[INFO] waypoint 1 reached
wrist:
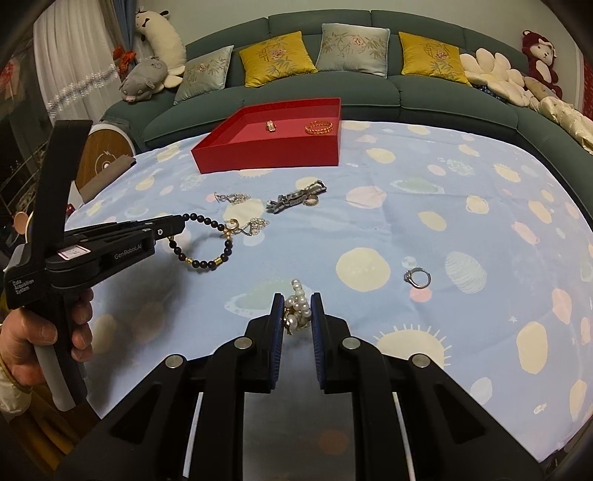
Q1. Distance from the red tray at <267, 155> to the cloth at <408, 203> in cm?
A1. 21.1

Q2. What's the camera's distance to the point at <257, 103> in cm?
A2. 91.3

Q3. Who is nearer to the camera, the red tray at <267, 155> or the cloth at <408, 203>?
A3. cloth

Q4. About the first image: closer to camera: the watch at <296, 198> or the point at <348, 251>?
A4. point at <348, 251>

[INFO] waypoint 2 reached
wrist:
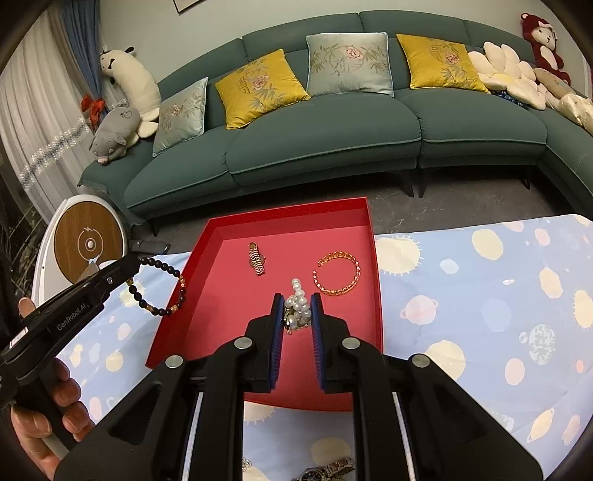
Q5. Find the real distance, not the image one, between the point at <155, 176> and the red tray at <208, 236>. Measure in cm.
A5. 83.6

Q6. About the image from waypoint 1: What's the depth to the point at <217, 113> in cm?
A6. 94.8

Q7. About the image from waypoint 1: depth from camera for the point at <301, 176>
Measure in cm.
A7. 31.3

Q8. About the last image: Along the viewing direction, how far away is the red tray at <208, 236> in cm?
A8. 33.7

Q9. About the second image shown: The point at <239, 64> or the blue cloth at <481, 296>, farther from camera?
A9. point at <239, 64>

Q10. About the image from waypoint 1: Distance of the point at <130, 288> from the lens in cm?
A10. 21.9

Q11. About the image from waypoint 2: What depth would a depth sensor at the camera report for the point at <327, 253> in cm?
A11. 29.8

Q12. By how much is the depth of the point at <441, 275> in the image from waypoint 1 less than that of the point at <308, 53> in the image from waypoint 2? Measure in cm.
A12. 73.0

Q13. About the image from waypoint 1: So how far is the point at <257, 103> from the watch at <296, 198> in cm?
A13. 88.8

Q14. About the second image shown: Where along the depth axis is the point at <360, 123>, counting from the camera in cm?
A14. 66.8

